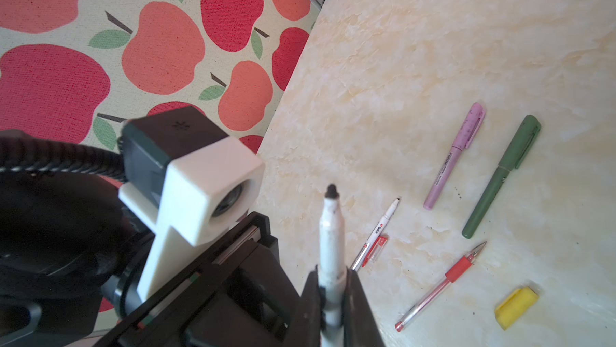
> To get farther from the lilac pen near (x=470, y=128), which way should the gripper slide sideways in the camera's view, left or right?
left
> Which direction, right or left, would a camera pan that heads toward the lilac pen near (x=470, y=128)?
right
